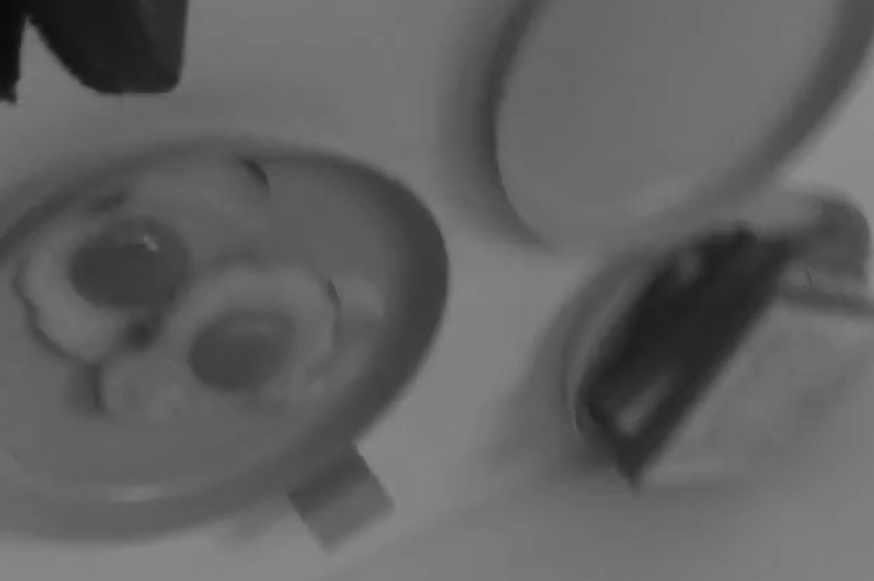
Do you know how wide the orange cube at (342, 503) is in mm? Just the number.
34
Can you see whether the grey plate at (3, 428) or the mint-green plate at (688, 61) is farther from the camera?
mint-green plate
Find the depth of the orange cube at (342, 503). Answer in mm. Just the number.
534
